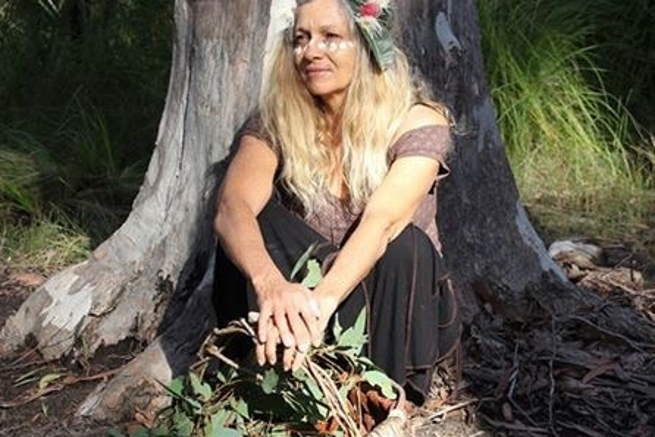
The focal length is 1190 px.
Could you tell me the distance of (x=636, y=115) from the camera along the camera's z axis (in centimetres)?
737

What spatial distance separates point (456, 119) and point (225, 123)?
2.63ft

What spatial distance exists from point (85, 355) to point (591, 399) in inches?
67.7

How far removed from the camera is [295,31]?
3.41 meters

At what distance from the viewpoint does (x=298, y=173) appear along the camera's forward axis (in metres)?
3.41

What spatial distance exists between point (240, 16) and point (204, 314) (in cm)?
99

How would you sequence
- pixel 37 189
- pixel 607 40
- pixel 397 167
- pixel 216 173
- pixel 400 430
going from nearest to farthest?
pixel 400 430 < pixel 397 167 < pixel 216 173 < pixel 37 189 < pixel 607 40

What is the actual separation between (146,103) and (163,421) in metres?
4.17

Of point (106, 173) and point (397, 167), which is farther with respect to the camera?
point (106, 173)

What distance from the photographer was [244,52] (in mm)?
3955

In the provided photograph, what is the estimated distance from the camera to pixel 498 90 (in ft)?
21.7

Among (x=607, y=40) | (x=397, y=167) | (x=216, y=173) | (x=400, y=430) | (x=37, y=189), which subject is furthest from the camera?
(x=607, y=40)

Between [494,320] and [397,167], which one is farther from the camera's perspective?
[494,320]

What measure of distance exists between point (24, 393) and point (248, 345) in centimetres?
111

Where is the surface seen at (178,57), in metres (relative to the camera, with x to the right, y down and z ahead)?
(-0.52, -0.56, 4.20)

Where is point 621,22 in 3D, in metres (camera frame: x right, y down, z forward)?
(1.84, -1.23, 7.41)

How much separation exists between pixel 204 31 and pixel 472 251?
1193 millimetres

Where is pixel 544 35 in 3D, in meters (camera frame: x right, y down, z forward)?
(1.26, -1.06, 6.90)

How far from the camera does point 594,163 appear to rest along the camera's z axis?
21.4 ft

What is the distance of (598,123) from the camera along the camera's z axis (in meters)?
7.06

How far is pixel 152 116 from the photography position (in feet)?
22.6

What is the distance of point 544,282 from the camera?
422 cm

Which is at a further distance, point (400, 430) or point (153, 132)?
point (153, 132)
